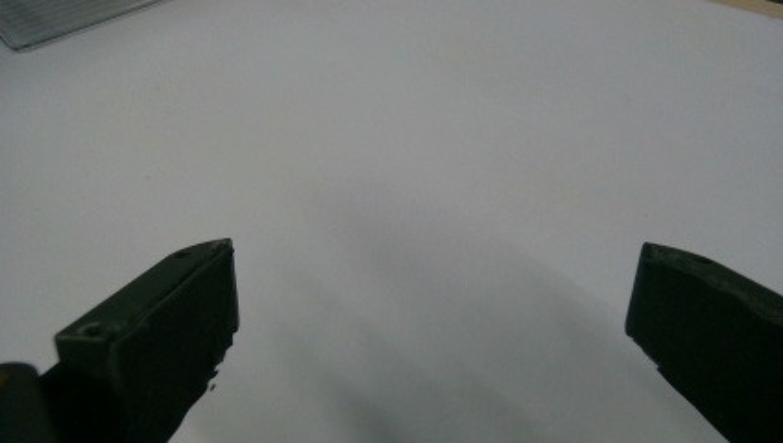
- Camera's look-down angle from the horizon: 52°
